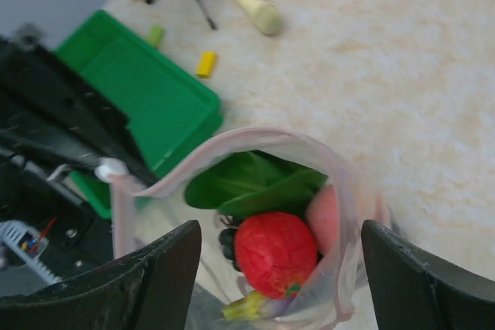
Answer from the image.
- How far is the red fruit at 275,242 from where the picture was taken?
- 26.3 cm or so.
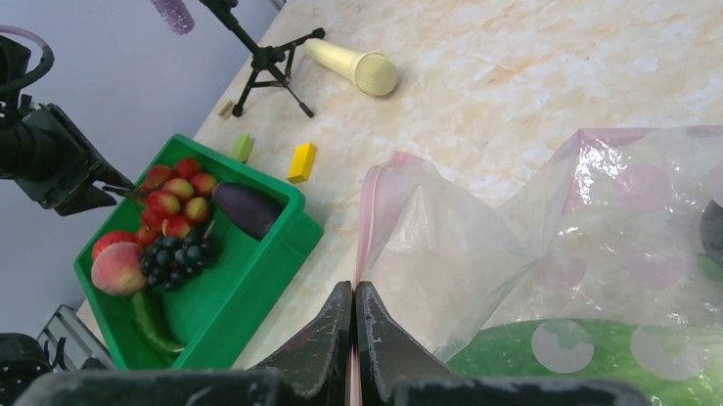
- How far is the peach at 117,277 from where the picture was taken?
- 52.4 cm or so.
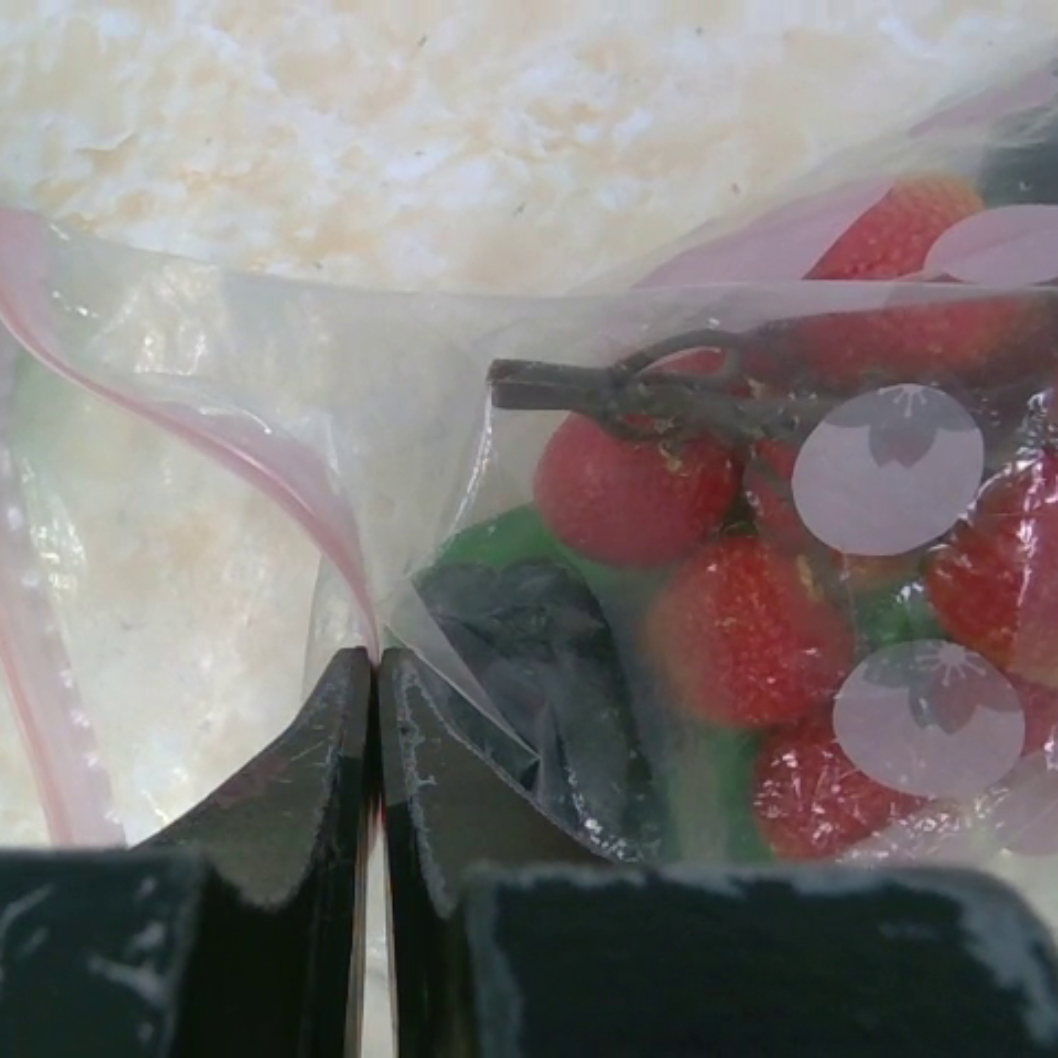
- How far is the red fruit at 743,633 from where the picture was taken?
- 17.4 cm or so.
